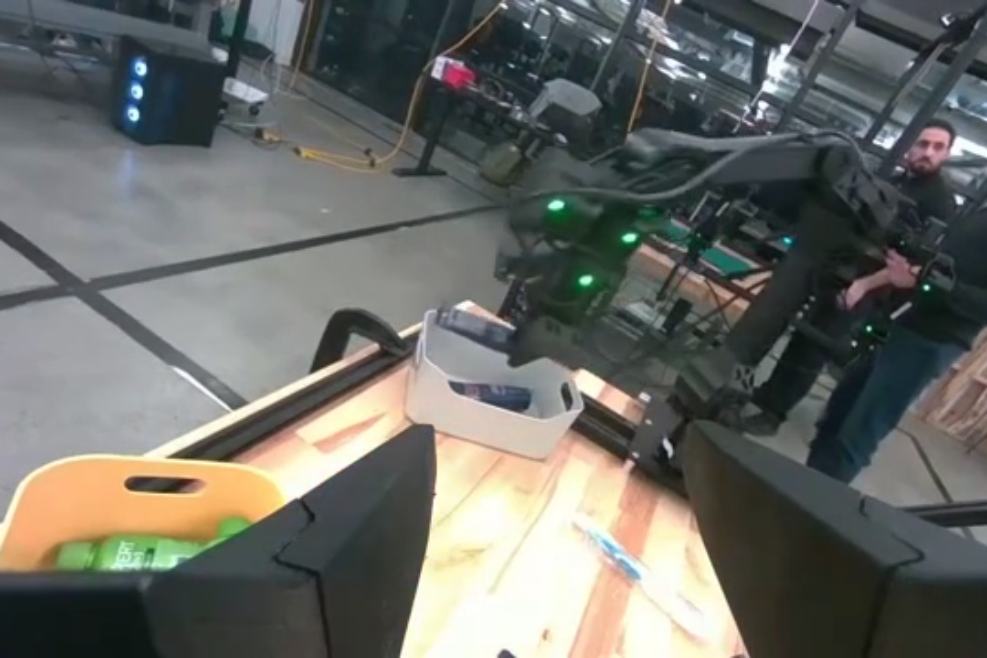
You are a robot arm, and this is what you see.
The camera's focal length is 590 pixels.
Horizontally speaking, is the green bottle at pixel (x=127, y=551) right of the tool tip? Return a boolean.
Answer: false
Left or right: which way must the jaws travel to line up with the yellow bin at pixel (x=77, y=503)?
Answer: left
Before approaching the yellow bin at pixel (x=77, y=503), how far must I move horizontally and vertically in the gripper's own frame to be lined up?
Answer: left 28.0 cm; down 16.6 cm
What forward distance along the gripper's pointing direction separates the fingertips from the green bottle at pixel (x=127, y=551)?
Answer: 20.7 cm
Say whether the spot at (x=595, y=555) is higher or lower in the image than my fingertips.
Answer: lower
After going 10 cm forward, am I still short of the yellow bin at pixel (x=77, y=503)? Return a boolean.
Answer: true
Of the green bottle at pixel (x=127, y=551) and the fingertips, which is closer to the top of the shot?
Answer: the fingertips
